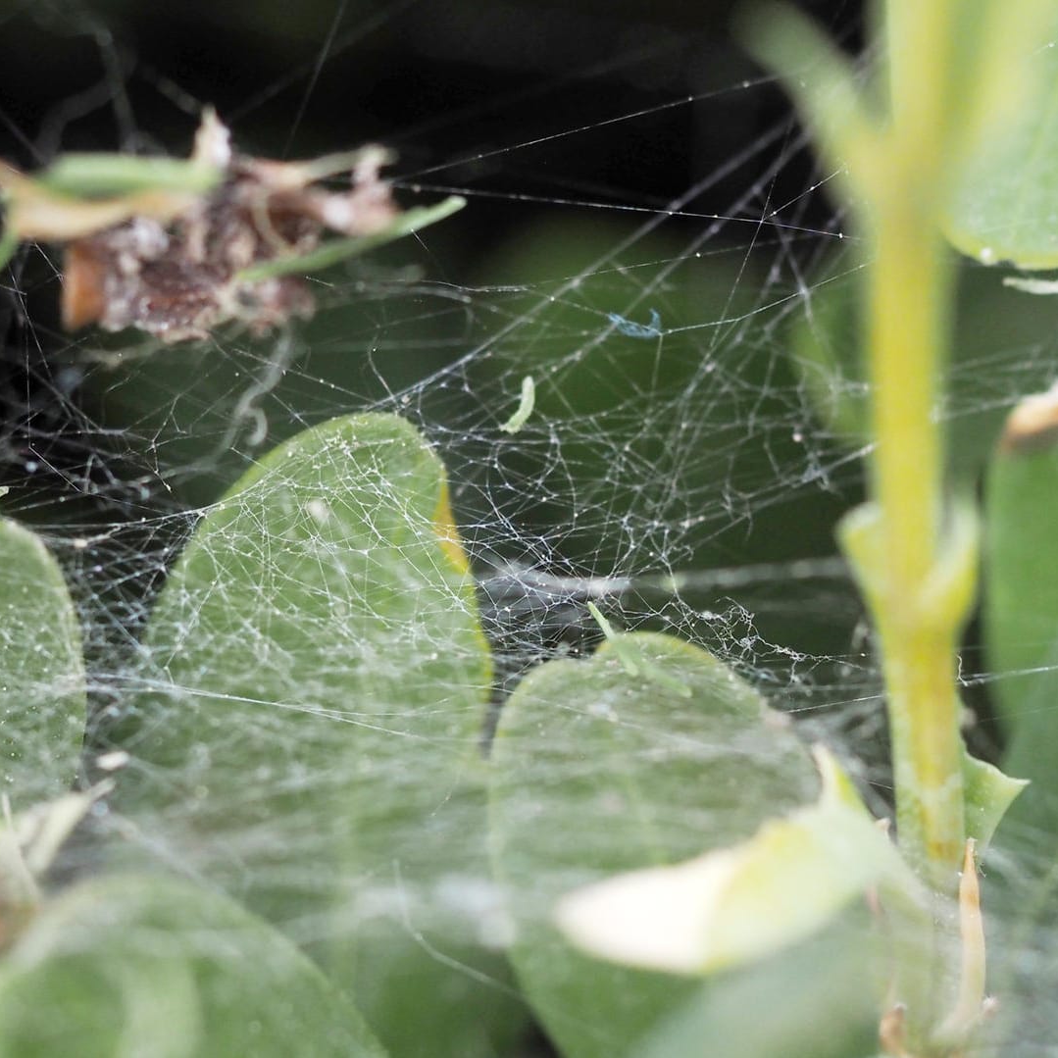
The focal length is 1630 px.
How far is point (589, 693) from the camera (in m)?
0.083
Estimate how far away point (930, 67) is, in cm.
5.1
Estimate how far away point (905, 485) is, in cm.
5.6
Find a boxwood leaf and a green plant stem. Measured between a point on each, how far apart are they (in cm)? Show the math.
Boxwood leaf: at (742, 888), depth ≈ 5.8 cm
Green plant stem: at (912, 529), depth ≈ 5.8 cm
Gap across the image ≈ 1.4 cm
Depth gap = 5.8 - 5.8 = 0.0 cm
Distance = √(gap across the image² + depth gap²) = √(1.4² + 0.0²) = 1.4 cm
